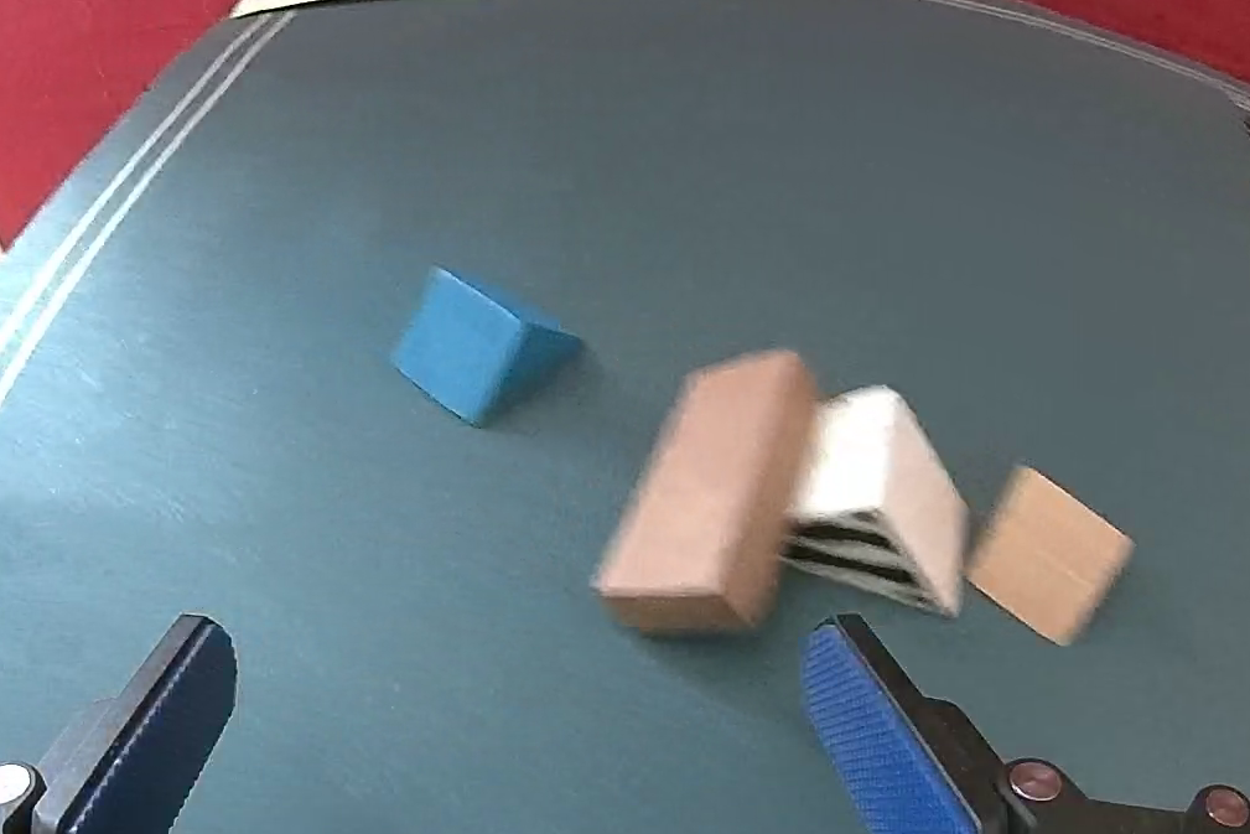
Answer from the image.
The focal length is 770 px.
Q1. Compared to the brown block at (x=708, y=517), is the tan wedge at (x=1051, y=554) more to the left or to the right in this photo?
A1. right

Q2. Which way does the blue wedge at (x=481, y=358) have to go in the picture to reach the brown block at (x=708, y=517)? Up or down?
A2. down

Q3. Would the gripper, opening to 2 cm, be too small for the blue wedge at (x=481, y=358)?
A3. yes

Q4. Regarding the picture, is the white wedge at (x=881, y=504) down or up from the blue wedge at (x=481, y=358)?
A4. down

